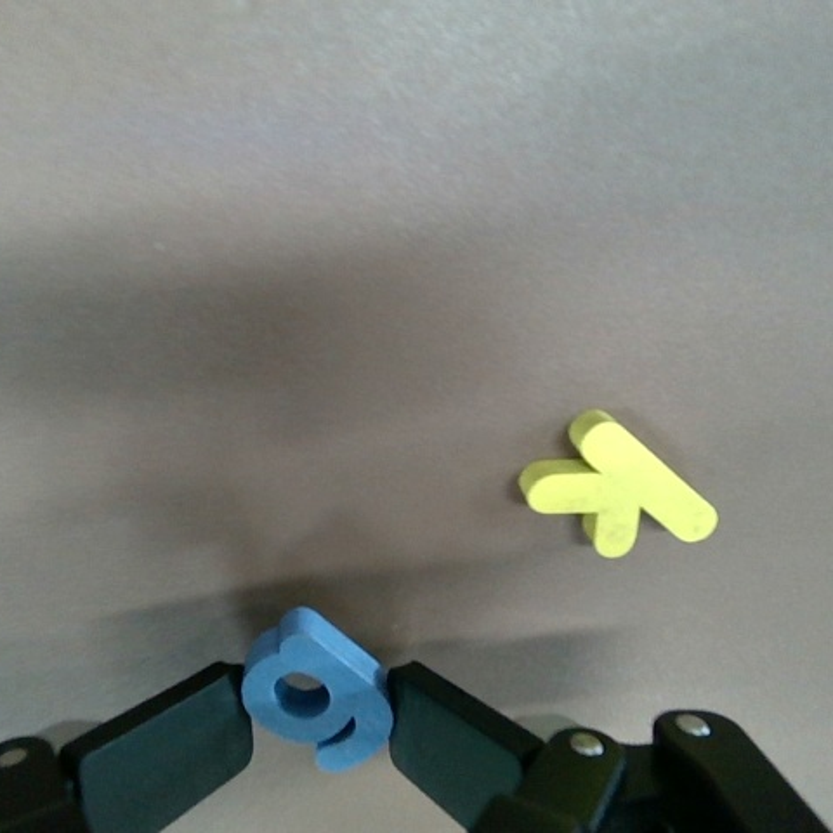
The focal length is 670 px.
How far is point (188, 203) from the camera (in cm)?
11.1
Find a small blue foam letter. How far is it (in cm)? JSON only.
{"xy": [341, 715], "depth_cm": 12.7}
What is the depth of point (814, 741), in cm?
15.5
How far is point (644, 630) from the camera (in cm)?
14.3
